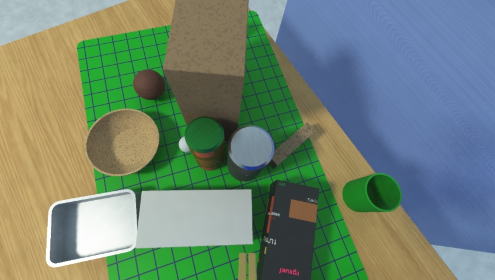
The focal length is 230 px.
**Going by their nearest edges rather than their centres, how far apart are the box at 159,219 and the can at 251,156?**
About 1.7 cm

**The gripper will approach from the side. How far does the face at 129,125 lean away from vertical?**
About 49°

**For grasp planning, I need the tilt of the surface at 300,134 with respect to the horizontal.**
About 0°

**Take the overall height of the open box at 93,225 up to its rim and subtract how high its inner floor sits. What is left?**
About 2.9 cm

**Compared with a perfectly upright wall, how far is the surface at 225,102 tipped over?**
About 0°

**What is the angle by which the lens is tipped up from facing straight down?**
About 19°

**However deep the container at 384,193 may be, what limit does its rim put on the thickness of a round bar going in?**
About 5.5 cm

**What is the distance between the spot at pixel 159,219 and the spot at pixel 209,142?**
About 15.5 cm

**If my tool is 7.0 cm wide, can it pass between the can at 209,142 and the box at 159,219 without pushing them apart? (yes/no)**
No

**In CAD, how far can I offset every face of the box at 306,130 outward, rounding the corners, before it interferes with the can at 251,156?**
About 0.7 cm

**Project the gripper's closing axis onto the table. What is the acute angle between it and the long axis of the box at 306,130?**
About 41°

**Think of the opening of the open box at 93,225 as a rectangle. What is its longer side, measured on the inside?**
About 11.8 cm

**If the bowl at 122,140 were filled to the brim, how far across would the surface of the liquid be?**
About 11.4 cm

